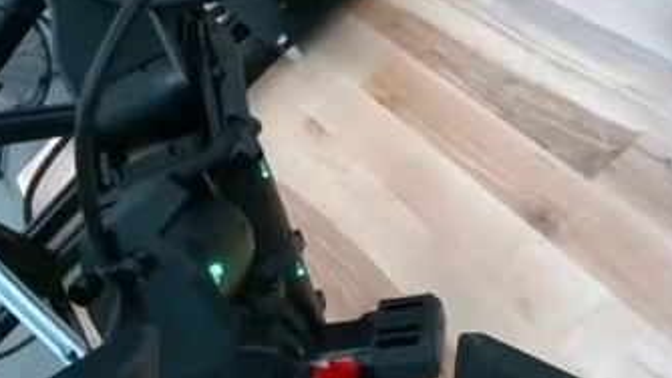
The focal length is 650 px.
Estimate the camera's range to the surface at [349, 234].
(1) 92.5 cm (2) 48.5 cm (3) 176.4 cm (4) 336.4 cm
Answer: (2) 48.5 cm
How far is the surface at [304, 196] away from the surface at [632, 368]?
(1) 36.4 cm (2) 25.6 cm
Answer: (2) 25.6 cm
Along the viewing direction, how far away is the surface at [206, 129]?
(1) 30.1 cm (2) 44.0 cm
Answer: (1) 30.1 cm
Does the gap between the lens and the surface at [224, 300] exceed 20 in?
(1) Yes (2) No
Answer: (2) No
